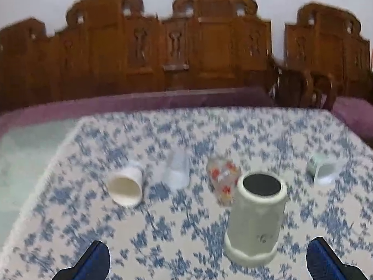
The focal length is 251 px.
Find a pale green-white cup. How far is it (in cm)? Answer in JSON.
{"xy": [256, 220], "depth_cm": 32.1}
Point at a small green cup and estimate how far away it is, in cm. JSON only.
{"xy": [323, 170], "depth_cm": 53.5}
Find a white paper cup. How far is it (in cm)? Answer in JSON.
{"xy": [127, 186], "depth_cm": 46.6}
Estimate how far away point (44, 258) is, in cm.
35.6
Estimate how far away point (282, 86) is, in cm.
125.5
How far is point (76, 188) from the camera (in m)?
0.52
